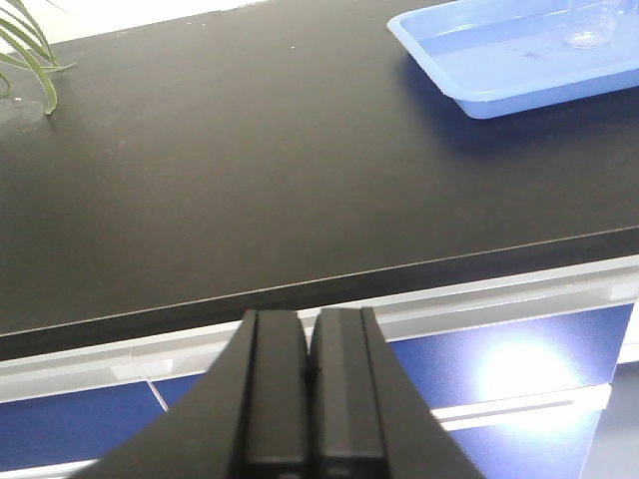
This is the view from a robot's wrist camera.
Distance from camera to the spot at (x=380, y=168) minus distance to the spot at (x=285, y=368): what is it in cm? around 29.1 centimeters
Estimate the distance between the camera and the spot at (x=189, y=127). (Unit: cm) around 50.5 centimeters
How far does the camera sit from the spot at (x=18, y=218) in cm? around 42.6 centimeters
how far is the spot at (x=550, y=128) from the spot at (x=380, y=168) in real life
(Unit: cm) around 13.3 centimeters
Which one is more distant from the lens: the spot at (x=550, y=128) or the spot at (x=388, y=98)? the spot at (x=388, y=98)
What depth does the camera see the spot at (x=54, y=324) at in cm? around 31.2 centimeters
